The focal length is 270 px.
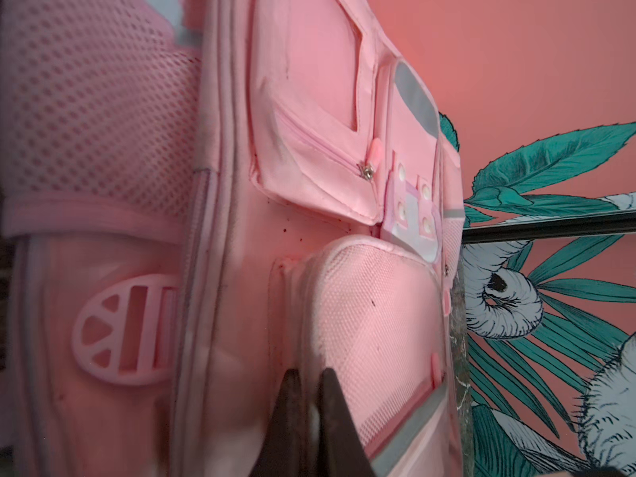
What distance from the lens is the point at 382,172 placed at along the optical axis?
18.0 cm

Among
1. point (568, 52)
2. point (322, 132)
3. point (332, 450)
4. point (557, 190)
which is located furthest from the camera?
point (557, 190)

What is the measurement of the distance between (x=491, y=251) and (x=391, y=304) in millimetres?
661

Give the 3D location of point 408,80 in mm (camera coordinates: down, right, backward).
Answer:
(-129, 78, -232)

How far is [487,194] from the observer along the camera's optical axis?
1.761ft

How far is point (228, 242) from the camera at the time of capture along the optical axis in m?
0.093

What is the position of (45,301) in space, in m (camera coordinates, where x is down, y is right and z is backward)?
(0.017, -0.080, -0.076)

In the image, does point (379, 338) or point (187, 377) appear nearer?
point (187, 377)

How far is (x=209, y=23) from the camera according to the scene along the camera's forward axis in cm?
9.5

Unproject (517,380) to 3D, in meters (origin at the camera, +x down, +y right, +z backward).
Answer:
(0.283, 0.426, -0.597)

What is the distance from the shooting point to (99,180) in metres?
0.079

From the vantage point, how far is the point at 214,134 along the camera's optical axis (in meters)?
0.093

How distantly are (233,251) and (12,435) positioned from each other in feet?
0.263

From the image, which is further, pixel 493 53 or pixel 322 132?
pixel 493 53

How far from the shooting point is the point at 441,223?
0.263 m

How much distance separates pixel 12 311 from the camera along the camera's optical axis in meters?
0.075

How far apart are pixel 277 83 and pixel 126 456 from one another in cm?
13.2

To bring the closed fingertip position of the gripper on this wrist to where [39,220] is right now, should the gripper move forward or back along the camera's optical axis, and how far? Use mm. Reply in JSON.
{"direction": "back", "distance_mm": 23}

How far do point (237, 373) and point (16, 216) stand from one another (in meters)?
0.078

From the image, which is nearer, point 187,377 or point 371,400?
point 187,377

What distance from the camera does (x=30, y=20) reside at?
69 millimetres

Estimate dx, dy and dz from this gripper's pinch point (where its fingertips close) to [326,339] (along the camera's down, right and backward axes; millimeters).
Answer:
(-13, 7, -5)

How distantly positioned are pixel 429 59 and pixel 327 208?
0.246 meters

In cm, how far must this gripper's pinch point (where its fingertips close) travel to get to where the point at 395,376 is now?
7.8

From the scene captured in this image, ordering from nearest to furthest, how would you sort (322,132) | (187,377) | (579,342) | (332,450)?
(332,450) < (187,377) < (322,132) < (579,342)

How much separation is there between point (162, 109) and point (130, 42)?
0.79 inches

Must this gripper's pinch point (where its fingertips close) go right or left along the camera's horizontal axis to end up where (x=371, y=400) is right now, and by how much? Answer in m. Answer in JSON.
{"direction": "right", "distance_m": 0.029}
